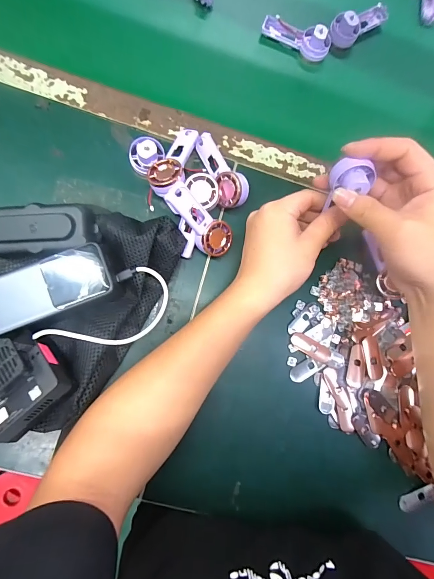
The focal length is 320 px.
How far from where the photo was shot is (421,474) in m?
0.379

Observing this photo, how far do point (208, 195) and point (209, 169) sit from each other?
0.154 ft

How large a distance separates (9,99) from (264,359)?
0.423m

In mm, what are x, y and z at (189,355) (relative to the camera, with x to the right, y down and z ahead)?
(-25, 62, 294)

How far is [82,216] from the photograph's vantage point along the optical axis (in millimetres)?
322

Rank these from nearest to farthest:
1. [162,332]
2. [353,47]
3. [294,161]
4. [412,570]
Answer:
[412,570]
[162,332]
[294,161]
[353,47]

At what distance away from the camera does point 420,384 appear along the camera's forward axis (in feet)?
1.085

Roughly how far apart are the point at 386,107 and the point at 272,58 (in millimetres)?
177

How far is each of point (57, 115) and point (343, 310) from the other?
16.29 inches

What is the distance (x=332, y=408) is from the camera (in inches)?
14.70

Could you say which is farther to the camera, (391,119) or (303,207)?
(391,119)

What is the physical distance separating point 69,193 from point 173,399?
10.30 inches

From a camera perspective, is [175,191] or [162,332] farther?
[162,332]

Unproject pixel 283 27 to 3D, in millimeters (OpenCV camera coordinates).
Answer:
(89, -352, 425)

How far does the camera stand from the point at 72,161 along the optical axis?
37.2cm

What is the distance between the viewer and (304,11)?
1.429 feet

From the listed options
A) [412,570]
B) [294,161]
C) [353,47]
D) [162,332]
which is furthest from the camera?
[353,47]

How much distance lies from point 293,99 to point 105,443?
0.483 meters

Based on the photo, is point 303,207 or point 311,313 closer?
point 303,207

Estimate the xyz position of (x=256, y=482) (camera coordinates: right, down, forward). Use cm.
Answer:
(4.5, 21.7, 35.6)

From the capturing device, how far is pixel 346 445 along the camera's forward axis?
1.227ft

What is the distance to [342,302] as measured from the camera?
391 millimetres

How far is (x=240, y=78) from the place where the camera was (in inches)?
17.18
